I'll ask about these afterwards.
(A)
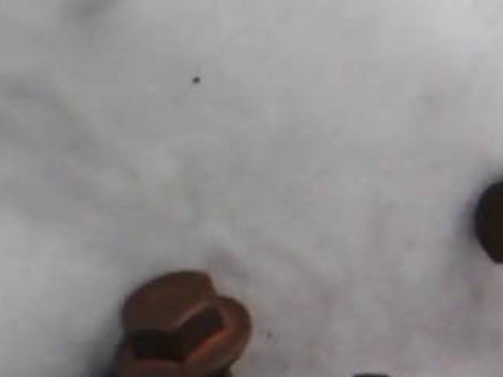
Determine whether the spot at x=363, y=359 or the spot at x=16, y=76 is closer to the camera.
The spot at x=16, y=76.

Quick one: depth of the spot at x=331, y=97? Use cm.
11.9 cm.

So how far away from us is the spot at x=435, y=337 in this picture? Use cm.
13.8 cm.

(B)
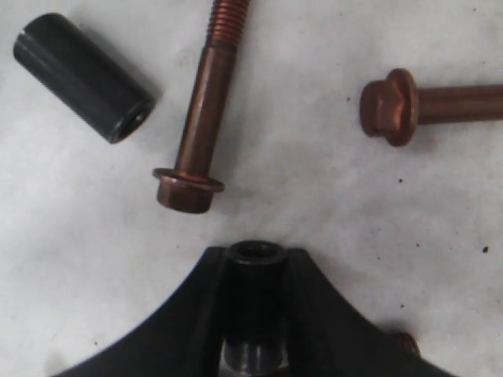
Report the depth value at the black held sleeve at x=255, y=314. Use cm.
10.6 cm.

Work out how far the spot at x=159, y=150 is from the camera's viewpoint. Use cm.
11.8 cm.

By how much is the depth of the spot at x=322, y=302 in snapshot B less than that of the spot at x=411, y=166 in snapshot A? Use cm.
4.3 cm.

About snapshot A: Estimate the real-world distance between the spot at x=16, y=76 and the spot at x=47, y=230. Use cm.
2.1 cm.

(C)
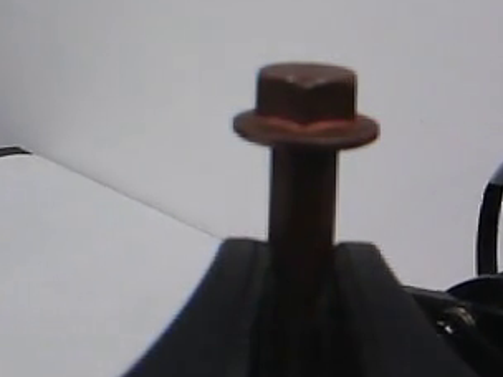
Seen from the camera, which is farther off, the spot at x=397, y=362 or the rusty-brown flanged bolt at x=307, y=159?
The rusty-brown flanged bolt at x=307, y=159.

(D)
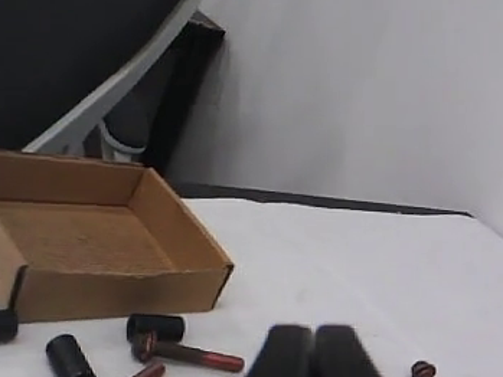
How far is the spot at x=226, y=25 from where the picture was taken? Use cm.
156.9 cm.

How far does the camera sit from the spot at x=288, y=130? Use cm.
135.5 cm.

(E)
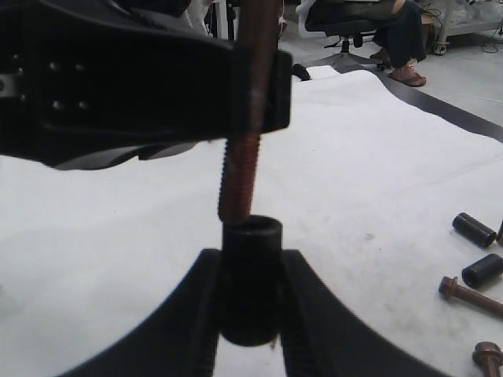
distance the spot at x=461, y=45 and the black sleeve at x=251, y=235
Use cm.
394.9 cm.

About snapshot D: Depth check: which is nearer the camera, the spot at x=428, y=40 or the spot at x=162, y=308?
The spot at x=162, y=308.

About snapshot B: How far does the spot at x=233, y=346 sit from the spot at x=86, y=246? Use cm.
5.6 cm.

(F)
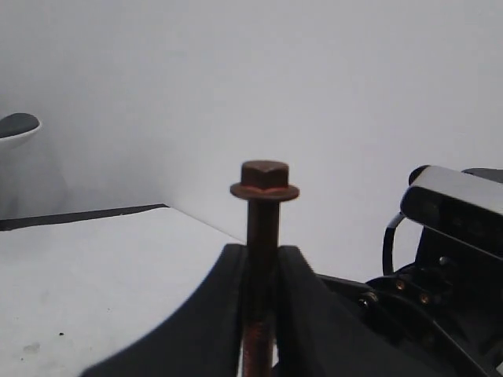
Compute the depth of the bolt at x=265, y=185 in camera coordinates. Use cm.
11.1 cm.

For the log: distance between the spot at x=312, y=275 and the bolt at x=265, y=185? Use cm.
2.8 cm.

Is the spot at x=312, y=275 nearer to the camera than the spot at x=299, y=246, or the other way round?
The spot at x=312, y=275.

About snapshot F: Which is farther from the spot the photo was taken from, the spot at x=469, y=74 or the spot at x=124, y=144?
The spot at x=124, y=144.

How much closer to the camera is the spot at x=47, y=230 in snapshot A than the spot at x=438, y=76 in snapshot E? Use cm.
266.8 cm.

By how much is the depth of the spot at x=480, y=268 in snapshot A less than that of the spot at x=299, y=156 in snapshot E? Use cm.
36.8 cm.

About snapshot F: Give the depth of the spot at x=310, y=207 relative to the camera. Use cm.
77.1 cm.

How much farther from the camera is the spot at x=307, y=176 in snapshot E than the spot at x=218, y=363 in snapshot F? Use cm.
39.9 cm.

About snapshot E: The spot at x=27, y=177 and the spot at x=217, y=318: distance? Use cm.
45.8 cm.

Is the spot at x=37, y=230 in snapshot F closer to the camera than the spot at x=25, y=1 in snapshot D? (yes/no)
Yes.

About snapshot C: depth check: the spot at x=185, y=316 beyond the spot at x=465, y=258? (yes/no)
No.

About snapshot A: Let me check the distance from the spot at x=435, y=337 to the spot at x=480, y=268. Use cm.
1.5 cm.

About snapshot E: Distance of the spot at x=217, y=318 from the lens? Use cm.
10.5 cm.

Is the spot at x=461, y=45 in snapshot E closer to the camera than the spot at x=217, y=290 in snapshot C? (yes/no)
No.

